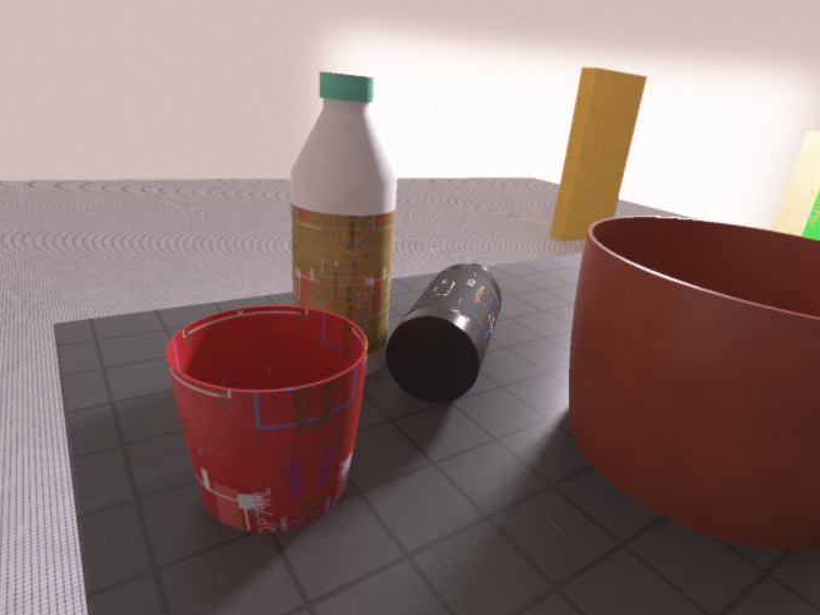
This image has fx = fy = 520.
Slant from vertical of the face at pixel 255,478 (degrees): 6
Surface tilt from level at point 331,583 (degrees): 0
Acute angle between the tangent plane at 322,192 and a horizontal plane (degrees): 90
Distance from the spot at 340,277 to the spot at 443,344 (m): 0.072
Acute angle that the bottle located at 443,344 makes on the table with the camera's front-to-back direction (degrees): 14
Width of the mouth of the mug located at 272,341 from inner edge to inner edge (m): 0.076
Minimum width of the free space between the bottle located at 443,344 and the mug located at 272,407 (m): 0.034
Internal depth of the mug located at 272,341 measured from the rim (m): 0.068
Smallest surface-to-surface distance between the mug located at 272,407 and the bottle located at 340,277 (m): 0.025
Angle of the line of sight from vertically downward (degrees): 68
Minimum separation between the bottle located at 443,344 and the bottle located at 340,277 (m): 0.011
